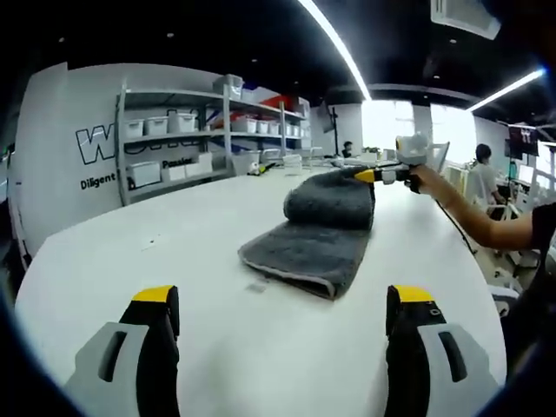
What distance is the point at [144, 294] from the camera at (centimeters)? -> 7.8 centimeters.
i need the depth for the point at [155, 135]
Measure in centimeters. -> 158.9 centimeters.
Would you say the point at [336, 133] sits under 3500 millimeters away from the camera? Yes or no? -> Yes.
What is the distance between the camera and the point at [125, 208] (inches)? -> 25.5 inches.
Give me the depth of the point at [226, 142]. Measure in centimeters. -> 242.4 centimeters.
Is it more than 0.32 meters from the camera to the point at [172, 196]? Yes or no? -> Yes.
